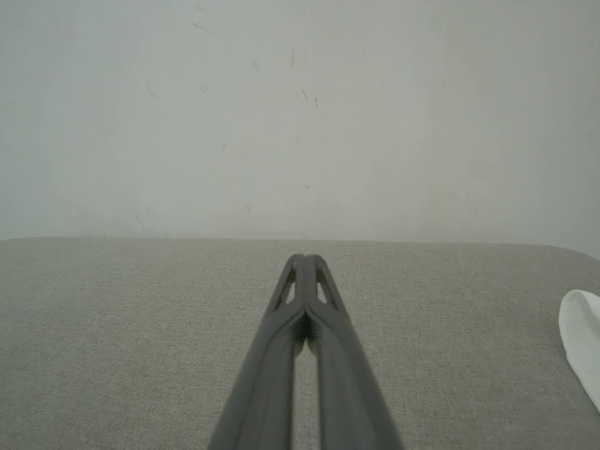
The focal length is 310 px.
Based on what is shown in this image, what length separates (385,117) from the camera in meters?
0.514

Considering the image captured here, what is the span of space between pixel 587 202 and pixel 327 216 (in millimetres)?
465

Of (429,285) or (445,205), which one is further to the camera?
(445,205)

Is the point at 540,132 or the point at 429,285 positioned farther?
the point at 540,132

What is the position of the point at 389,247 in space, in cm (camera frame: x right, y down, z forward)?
(12.7, 3.2, 44.1)

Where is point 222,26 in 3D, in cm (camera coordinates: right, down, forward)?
(-12.5, -31.8, 48.9)

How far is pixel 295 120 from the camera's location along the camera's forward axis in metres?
0.541

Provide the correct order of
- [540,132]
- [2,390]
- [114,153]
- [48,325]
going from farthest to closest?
[114,153], [540,132], [48,325], [2,390]

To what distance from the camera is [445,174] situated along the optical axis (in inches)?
21.31

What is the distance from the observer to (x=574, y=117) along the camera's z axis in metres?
0.462

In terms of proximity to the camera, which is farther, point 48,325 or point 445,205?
point 445,205

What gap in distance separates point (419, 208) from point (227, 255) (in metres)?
0.367

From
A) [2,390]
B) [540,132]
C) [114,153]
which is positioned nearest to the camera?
[2,390]

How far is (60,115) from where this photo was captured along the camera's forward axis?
61.6 centimetres

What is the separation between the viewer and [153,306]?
338mm

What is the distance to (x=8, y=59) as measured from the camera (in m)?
0.578

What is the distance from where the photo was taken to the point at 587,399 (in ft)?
0.711

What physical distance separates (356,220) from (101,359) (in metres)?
0.465

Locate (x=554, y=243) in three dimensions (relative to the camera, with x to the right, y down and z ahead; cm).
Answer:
(48.1, 3.5, 56.2)

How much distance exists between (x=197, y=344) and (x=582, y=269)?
47.8cm

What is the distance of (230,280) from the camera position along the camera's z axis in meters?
0.375

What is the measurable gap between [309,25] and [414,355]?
0.474 metres

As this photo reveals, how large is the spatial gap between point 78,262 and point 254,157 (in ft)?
1.083
